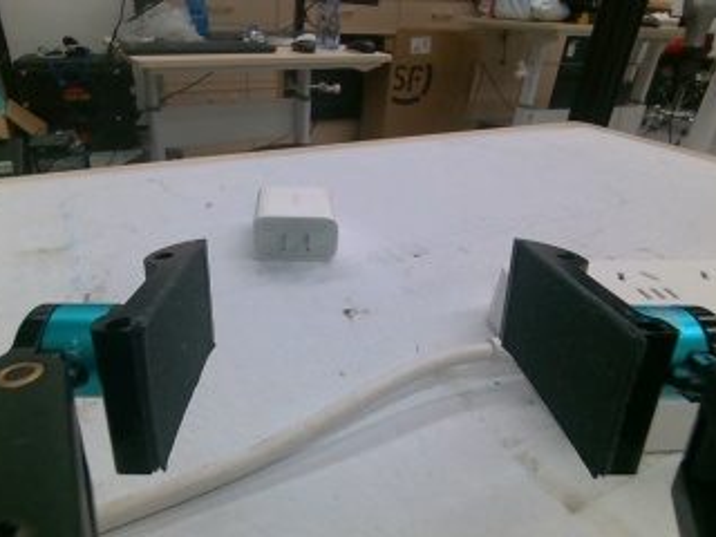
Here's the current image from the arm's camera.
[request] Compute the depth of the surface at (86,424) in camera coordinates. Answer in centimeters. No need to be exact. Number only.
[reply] 16
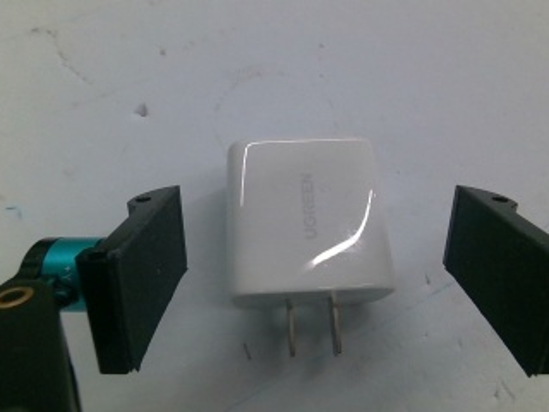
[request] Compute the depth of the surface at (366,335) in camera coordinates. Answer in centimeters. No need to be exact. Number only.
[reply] 12
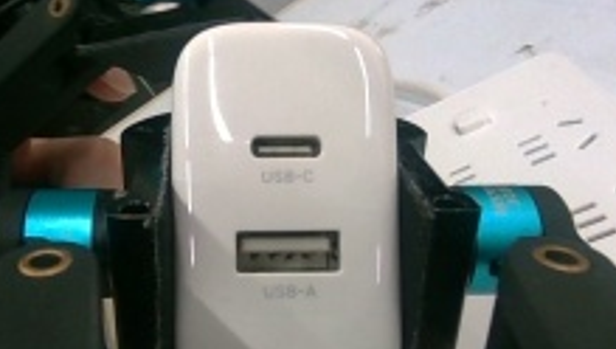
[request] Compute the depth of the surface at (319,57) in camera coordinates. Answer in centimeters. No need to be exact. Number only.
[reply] 10
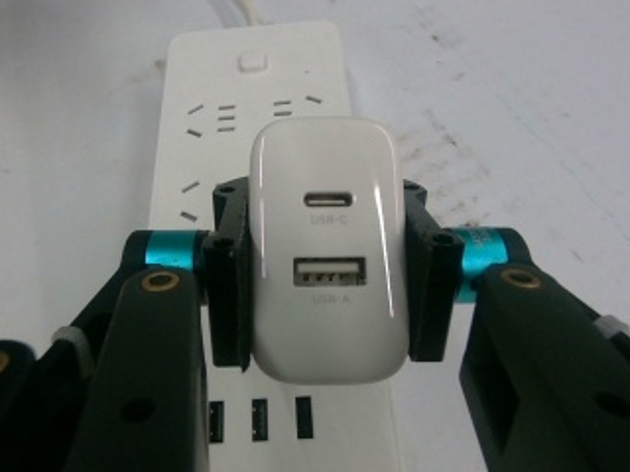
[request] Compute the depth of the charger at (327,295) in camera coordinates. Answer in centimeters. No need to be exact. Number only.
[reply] 9
